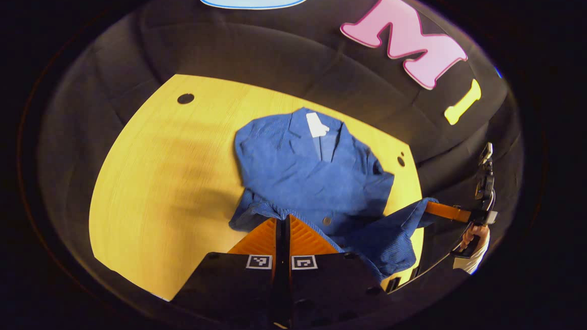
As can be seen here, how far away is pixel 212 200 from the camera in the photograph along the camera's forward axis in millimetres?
304

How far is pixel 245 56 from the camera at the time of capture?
13.79 inches

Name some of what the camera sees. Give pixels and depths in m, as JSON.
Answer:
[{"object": "blue corduroy jacket", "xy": [307, 174], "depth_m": 0.394}, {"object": "yellow table", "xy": [161, 180], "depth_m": 0.278}]

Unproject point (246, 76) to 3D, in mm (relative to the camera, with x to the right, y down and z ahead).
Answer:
(-146, -324, 433)

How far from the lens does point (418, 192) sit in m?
0.545

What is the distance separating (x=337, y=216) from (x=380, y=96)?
0.451 m

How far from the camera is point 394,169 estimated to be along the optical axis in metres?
0.549

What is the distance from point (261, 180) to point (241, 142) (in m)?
0.117

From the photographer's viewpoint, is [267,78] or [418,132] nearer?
[267,78]

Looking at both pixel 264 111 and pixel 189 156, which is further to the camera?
pixel 264 111

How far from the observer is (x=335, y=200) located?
375mm

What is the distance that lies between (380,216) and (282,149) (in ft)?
1.132

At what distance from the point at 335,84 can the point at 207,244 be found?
23.15 inches

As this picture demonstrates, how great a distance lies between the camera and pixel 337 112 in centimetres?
56.6

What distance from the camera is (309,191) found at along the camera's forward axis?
1.210 feet

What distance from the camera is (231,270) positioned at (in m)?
0.061

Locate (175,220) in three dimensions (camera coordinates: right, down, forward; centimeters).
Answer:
(-24.1, 13.4, 25.2)

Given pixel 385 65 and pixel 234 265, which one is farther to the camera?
pixel 385 65
